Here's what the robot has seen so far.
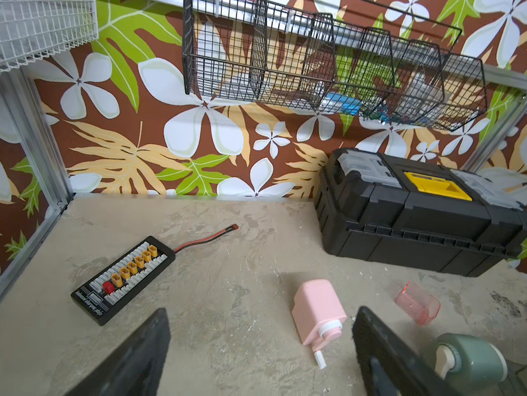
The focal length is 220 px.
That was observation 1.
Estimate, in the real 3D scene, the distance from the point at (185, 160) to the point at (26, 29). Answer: about 35.6 centimeters
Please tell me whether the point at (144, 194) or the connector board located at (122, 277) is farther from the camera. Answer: the point at (144, 194)
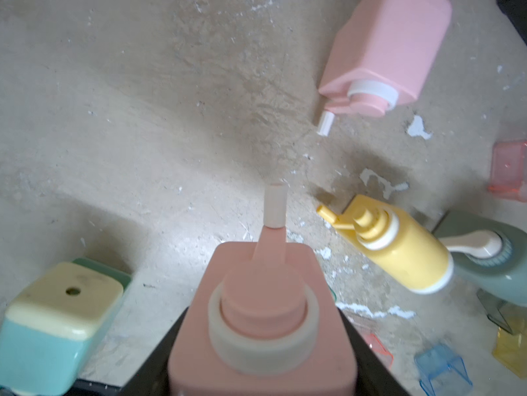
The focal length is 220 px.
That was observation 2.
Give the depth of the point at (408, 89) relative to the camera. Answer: about 15.0 centimeters
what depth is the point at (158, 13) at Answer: about 18.6 centimeters
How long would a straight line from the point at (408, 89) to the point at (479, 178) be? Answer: about 20.3 centimeters
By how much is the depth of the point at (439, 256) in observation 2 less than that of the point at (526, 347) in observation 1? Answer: 25.8 centimeters
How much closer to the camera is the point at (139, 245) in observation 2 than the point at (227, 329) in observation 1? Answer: 13.2 centimeters
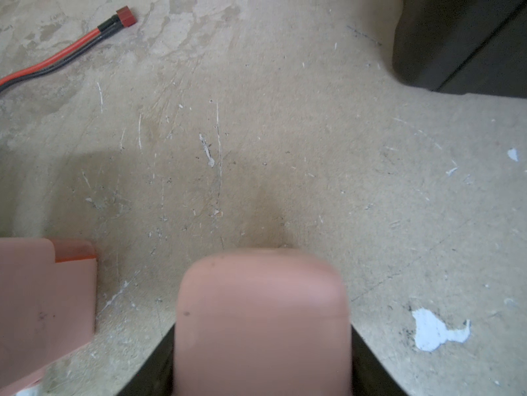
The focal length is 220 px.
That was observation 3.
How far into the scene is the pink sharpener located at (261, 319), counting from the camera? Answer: about 6.8 centimeters
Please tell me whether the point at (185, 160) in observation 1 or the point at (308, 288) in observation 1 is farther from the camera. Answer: the point at (185, 160) in observation 1
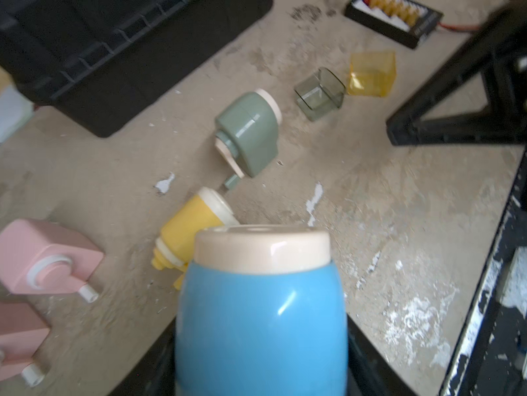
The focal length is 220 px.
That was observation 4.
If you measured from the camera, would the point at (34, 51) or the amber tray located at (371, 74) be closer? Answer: the point at (34, 51)
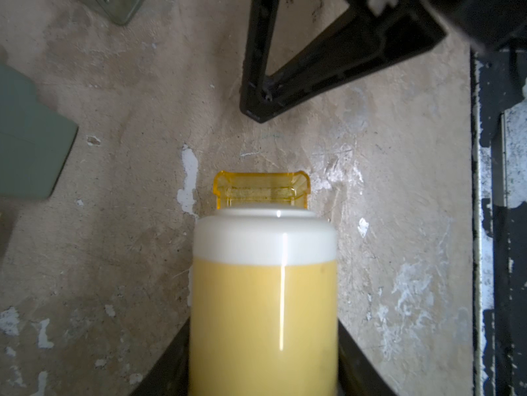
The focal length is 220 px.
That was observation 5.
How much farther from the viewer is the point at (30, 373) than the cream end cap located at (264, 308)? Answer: about 6.9 centimeters
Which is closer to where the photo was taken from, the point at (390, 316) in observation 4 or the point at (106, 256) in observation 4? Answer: the point at (390, 316) in observation 4
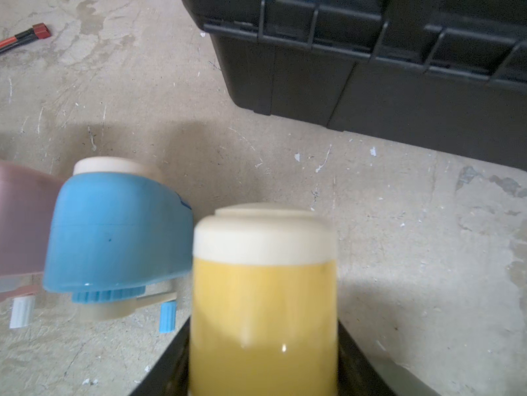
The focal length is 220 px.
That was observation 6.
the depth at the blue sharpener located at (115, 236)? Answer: about 11.0 centimeters
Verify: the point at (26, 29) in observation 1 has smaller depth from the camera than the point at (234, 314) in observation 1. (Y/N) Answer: Y
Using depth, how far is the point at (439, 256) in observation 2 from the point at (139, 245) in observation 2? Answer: about 26.6 centimeters
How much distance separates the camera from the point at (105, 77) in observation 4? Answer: about 30.1 centimeters
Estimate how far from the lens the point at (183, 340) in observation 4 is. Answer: about 6.5 centimeters
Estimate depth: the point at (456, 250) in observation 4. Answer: about 24.4 centimeters
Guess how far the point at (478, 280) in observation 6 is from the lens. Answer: about 18.2 centimeters
